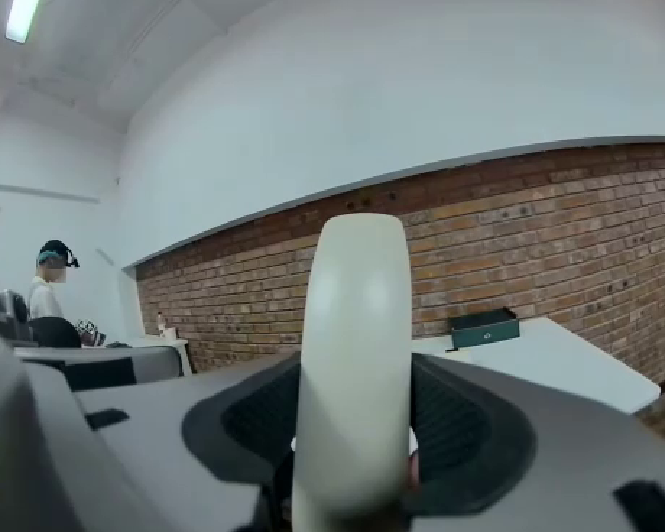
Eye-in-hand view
Which is nearer to us in this shot, the point at [253, 307] or the point at [256, 120]?
The point at [256, 120]

camera to the point at [548, 216] distance pls
Around 64 cm

How far away from the viewer does the spot at pixel [354, 357] sit?
Around 9 cm

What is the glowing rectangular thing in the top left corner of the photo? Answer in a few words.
A ceiling light

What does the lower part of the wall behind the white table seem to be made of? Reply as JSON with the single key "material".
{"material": "brick"}

Give me the direct distance from the spot at pixel [354, 357] to the point at [256, 120].
Around 129 cm

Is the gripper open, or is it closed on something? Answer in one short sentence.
The gripper appears to be closed on a long, smooth cream object.

